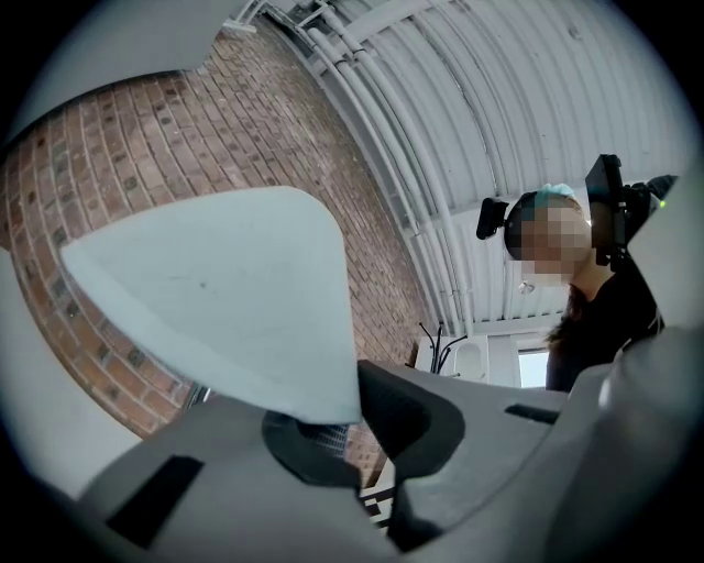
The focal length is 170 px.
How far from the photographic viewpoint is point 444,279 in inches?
62.07

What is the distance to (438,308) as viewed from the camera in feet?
6.303

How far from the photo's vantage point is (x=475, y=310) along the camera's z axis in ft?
7.001

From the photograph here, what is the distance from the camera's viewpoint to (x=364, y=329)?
2.815ft

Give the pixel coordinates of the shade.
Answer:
[219,296]

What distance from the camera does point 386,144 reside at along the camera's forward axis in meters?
1.031

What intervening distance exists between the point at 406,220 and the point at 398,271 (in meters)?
0.535

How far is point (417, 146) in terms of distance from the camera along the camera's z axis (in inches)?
37.65

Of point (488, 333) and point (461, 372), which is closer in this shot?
point (461, 372)

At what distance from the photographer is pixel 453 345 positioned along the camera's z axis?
3.787 ft

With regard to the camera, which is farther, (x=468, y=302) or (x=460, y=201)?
(x=468, y=302)

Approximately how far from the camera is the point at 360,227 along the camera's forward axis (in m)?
0.971

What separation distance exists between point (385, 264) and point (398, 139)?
1.232 metres

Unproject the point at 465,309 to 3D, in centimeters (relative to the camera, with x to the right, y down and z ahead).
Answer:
(128.9, 34.5, 169.1)

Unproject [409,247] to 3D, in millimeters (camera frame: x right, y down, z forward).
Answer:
(555, -316, 1589)

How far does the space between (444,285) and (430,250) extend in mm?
428

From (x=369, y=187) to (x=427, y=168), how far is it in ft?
1.508

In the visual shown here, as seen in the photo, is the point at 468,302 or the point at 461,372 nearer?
the point at 461,372
